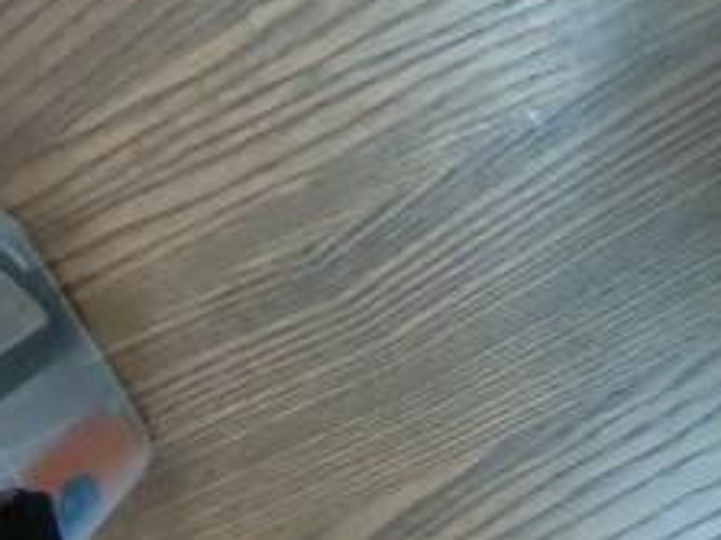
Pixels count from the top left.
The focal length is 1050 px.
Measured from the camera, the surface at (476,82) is 32 cm away.
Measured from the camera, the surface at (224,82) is 35 cm away.
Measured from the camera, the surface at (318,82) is 34 cm away.
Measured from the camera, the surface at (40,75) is 36 cm away.
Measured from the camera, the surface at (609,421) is 35 cm away.
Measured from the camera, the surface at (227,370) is 38 cm away.
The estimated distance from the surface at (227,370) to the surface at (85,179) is 8 cm.
